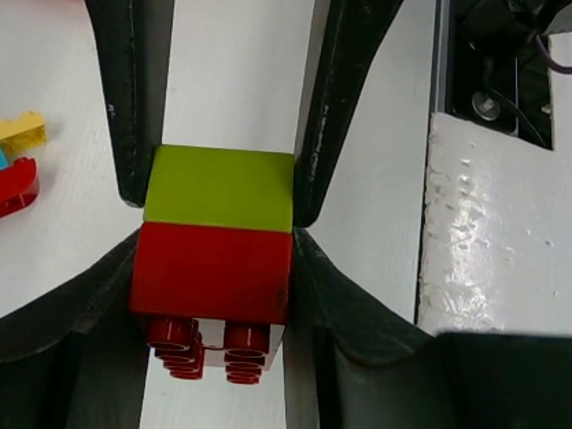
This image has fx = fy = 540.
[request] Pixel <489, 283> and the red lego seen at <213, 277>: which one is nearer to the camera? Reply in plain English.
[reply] Comparing how far pixel <489, 283> and the red lego seen at <213, 277> are from the camera, the nearer is the red lego seen at <213, 277>.
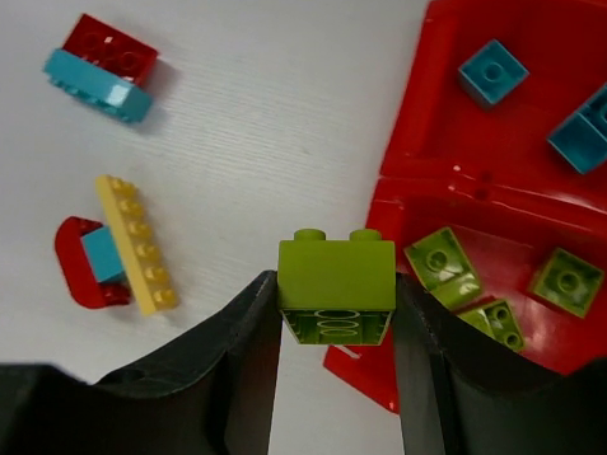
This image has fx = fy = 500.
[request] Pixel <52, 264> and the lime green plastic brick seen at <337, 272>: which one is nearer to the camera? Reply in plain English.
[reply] Comparing how far pixel <52, 264> and the lime green plastic brick seen at <337, 272> are from the camera, the nearer is the lime green plastic brick seen at <337, 272>.
